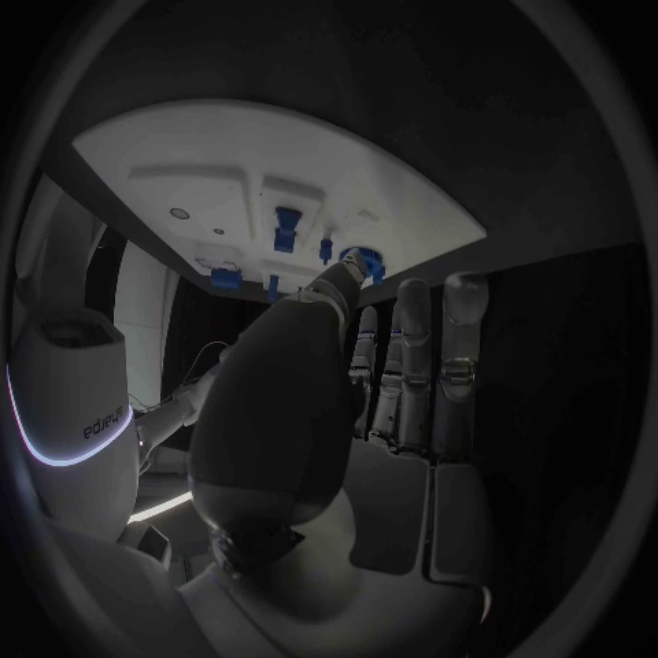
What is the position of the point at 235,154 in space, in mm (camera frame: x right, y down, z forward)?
(-70, -102, 100)

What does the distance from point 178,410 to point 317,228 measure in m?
0.729

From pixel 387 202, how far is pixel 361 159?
45 mm

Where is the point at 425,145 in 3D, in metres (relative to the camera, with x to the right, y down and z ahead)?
(0.061, -0.097, 0.089)

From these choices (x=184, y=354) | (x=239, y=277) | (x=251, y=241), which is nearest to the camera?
(x=251, y=241)

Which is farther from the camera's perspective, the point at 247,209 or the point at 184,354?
the point at 184,354

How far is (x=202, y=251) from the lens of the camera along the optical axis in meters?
0.235

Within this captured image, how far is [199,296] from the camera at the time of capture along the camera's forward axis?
4.330 ft

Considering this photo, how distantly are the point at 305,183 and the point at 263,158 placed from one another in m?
0.037

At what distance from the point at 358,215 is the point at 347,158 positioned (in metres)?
0.061

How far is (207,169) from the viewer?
0.106m

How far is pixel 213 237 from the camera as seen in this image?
0.198 m

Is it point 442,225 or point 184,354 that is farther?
point 184,354

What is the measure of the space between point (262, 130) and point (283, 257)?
193 mm

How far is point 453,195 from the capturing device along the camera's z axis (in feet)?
0.394

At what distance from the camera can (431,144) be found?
3.41 inches

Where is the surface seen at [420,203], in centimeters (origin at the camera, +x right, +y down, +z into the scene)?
(7.4, -8.6, 13.2)

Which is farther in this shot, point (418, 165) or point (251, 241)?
point (251, 241)

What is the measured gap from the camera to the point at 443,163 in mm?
97

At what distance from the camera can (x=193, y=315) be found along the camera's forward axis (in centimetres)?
136.5

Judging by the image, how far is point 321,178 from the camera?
0.410ft

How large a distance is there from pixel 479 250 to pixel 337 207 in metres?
0.175

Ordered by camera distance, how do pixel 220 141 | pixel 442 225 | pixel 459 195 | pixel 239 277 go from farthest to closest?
pixel 239 277 → pixel 442 225 → pixel 459 195 → pixel 220 141
